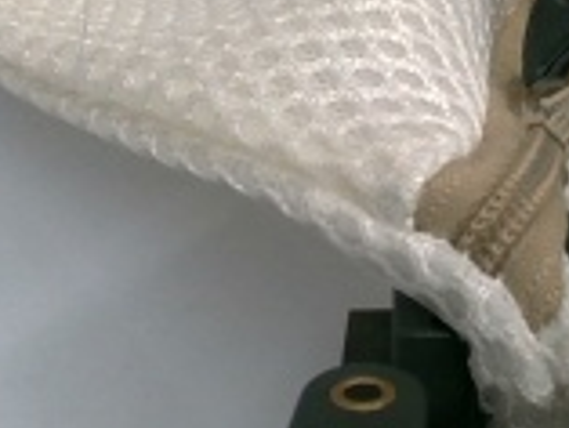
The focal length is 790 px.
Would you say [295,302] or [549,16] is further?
[295,302]

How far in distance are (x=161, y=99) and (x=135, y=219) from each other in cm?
4.3

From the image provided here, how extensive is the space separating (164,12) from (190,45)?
0.012m

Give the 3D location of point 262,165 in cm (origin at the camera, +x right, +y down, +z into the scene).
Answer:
(-0.2, -0.5, 8.1)

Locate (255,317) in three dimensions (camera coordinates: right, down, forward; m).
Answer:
(-0.004, 0.015, 0.118)

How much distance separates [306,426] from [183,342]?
56mm

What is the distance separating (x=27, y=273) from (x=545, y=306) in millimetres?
77

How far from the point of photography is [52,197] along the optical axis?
0.413ft

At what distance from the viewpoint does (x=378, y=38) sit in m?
0.085

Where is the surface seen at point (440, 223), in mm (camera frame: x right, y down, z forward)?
(16, 1, 77)

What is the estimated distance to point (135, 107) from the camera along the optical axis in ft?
0.292

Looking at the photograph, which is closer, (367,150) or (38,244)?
(367,150)

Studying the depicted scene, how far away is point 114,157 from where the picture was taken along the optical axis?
0.117 m

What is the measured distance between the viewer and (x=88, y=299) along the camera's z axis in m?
0.119

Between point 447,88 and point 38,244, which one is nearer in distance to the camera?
point 447,88

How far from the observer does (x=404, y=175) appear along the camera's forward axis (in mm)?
78

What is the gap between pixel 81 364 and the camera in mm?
114

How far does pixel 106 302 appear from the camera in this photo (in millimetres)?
119

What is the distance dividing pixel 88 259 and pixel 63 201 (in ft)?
0.034

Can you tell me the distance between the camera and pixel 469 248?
0.252 ft
